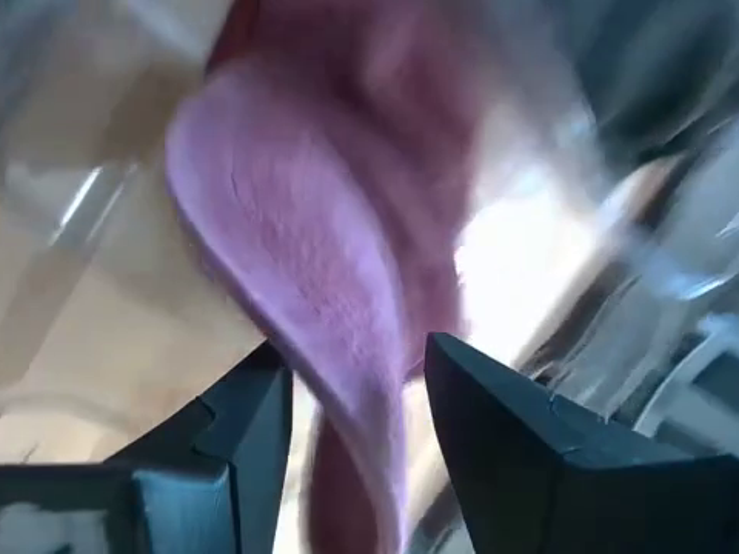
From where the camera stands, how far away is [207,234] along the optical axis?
8.9 cm

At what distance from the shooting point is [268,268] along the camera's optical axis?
0.314ft

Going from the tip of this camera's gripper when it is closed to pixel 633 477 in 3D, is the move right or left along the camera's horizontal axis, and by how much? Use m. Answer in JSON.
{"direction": "right", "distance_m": 0.025}

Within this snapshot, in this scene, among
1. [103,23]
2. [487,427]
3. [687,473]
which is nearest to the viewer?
[687,473]

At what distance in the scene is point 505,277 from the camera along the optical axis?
1.069 ft

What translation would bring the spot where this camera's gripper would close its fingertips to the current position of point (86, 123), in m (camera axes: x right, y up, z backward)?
(-0.100, 0.073, -0.058)

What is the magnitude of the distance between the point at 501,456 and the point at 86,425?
0.201 meters

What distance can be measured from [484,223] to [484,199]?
15mm

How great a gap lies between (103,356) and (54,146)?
8.8 centimetres

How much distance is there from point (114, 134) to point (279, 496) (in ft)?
0.480

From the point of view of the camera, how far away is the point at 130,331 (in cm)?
20.5

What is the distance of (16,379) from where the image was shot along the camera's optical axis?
186 mm

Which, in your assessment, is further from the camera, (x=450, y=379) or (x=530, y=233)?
(x=530, y=233)

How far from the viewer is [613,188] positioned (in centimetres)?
35.0

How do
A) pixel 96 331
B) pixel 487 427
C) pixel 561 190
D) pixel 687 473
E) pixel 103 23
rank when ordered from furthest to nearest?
pixel 561 190 > pixel 96 331 > pixel 103 23 > pixel 487 427 > pixel 687 473

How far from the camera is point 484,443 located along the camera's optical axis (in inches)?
3.20

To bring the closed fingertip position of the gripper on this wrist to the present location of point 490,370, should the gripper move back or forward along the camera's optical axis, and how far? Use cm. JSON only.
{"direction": "back", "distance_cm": 2.2}

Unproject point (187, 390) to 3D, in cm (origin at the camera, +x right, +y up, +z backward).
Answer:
(-8.7, -5.4, -23.1)

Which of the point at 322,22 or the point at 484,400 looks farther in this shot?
the point at 322,22

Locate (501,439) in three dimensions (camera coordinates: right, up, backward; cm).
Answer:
(1.9, -2.4, -7.6)

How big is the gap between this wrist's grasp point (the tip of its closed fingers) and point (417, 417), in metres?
0.238

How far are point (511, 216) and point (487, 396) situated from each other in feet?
0.797

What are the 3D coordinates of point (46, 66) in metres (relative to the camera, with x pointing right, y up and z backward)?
(-0.106, 0.069, -0.155)

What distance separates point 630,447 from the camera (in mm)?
65

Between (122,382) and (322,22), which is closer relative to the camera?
(322,22)

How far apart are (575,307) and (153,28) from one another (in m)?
0.328

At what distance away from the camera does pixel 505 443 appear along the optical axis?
75 millimetres
